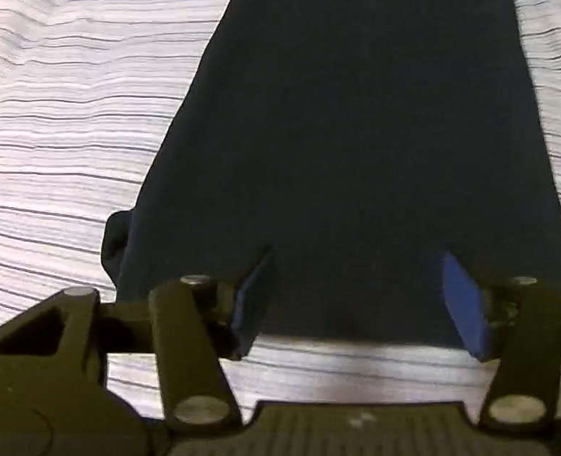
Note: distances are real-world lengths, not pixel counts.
(1) The spot at [290, 209] to the spot at [323, 26], how far?
Solution: 12.8 cm
(2) what is distance of the spot at [523, 76] to the camera
Solution: 28.7 cm
(3) Point to a folded dark navy garment.
Solution: [370, 114]
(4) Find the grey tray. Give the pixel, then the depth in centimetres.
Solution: not in frame
